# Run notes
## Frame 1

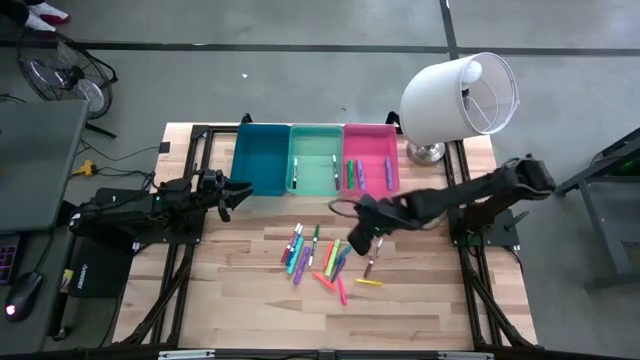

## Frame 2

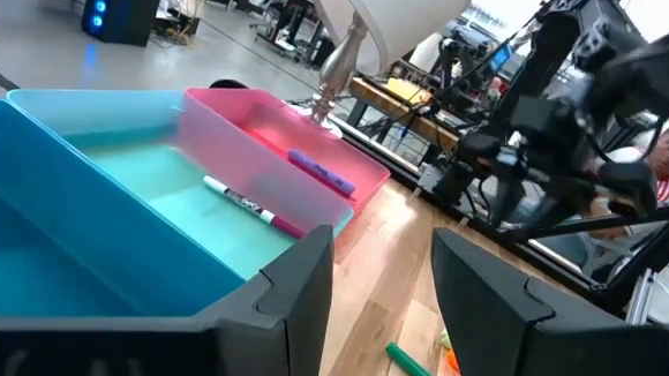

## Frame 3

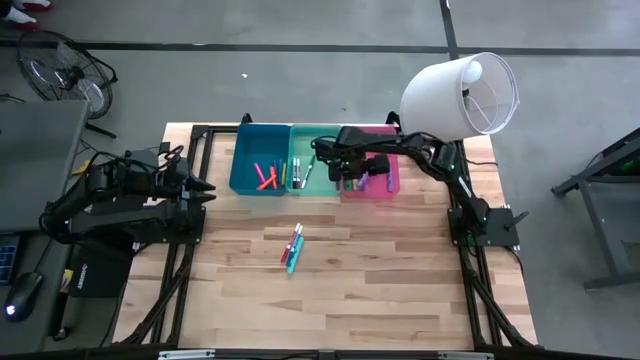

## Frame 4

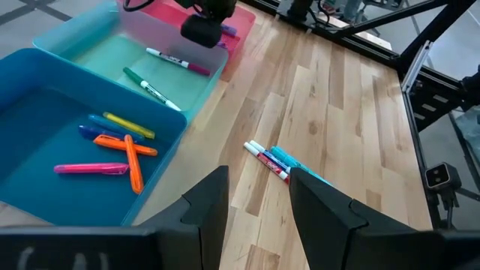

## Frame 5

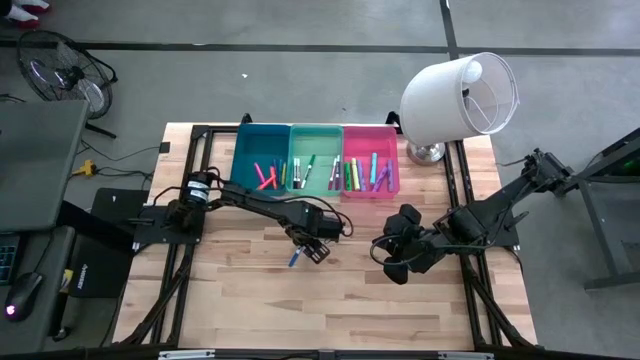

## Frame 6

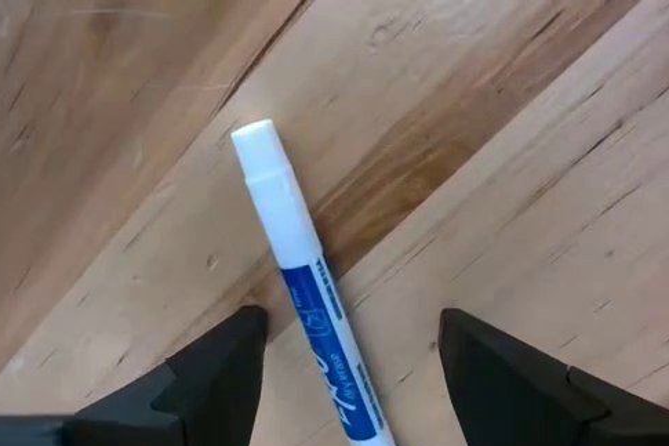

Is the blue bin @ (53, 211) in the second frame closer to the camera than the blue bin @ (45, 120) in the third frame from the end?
Yes

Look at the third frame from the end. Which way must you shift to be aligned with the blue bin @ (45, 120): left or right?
left

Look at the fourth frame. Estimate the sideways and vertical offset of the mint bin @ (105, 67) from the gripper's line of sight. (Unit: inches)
10.2 to the left; 0.9 up

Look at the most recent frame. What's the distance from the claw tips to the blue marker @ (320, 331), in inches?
1.2

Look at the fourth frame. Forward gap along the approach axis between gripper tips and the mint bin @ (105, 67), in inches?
14.0

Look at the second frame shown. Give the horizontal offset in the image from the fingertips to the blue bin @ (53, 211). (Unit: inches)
8.8 to the left

